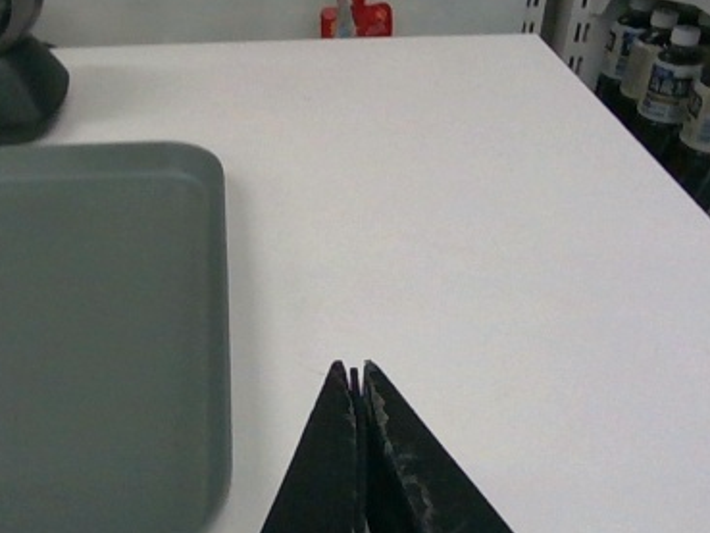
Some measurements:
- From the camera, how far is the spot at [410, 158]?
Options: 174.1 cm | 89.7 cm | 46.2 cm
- 46.2 cm
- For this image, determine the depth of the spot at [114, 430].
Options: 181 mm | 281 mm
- 281 mm
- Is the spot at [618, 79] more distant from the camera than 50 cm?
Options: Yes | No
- Yes
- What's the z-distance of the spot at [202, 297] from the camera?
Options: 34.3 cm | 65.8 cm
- 34.3 cm
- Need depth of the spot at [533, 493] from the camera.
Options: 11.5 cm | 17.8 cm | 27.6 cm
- 27.6 cm
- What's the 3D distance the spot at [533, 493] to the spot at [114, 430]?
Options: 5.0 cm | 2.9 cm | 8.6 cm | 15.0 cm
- 15.0 cm
